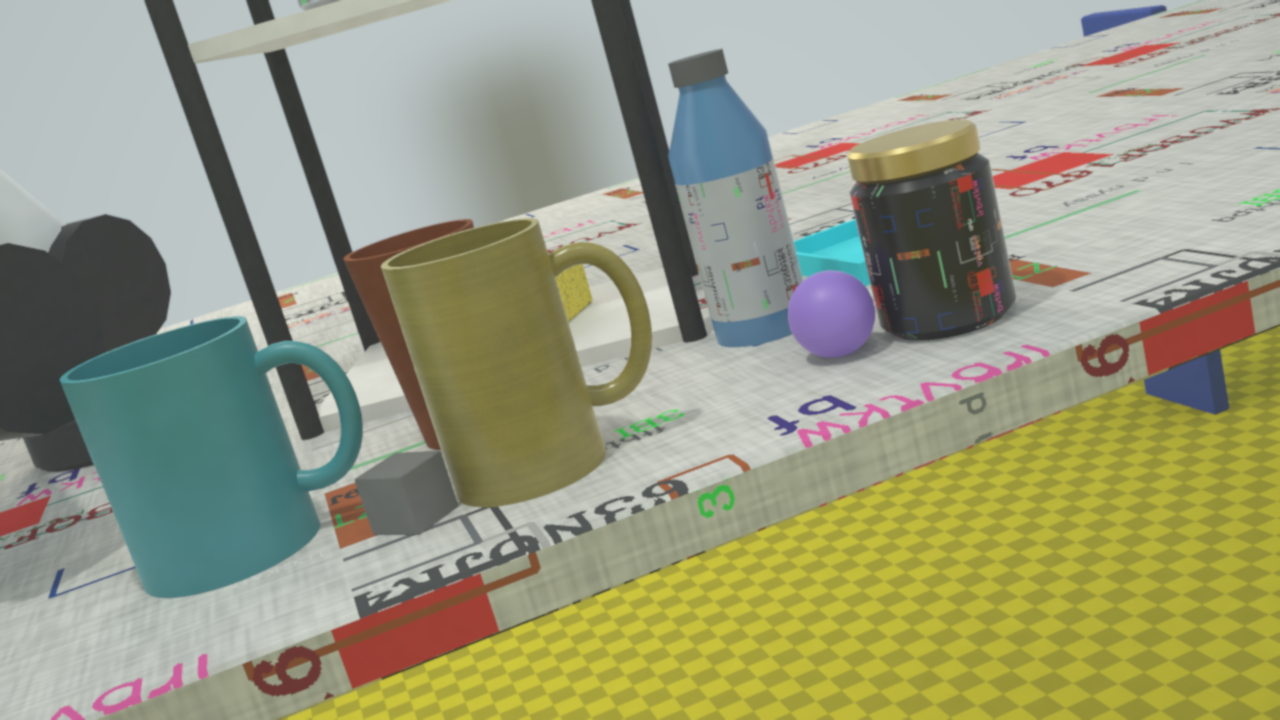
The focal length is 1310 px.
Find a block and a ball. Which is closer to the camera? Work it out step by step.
Block: at (406, 493), depth ≈ 56.1 cm
Ball: at (831, 314), depth ≈ 62.5 cm
Depths: 56.1 < 62.5
Answer: block
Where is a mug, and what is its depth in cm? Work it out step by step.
Position in the image: (509, 357)
Edge pixels: (493, 223), (578, 480)
Size in pixels = √((578 - 493)² + (480 - 223)²) = 271 px
Actual size ≈ 12.6 cm
Distance = focal length · actual size / size in pixels = 1310 · 12.6 / 271 = 60.9 cm
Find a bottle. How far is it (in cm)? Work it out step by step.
Position in the image: (731, 205)
Edge pixels: (695, 55), (767, 342)
Size in pixels = √((767 - 695)² + (342 - 55)²) = 296 px
Actual size ≈ 15.6 cm
Distance = focal length · actual size / size in pixels = 1310 · 15.6 / 296 = 69.0 cm
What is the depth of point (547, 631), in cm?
231.8
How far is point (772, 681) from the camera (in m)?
1.954
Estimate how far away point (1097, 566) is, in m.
2.021
